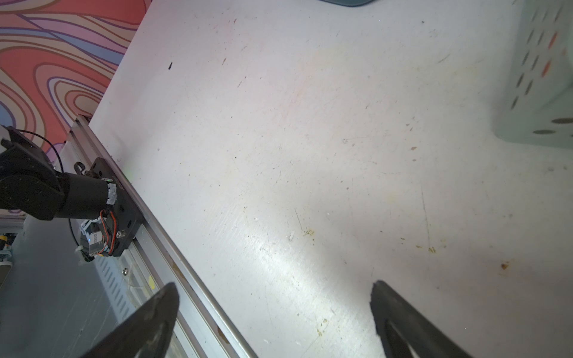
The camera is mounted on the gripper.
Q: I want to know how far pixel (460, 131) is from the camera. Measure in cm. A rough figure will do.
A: 16 cm from the camera.
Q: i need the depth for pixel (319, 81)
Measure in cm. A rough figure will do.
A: Estimated at 22 cm.
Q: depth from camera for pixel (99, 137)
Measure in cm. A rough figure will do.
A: Estimated at 42 cm.
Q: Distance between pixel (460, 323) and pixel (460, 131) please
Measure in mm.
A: It's about 128 mm.
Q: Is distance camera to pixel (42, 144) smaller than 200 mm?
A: no
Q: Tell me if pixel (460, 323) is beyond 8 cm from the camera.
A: yes
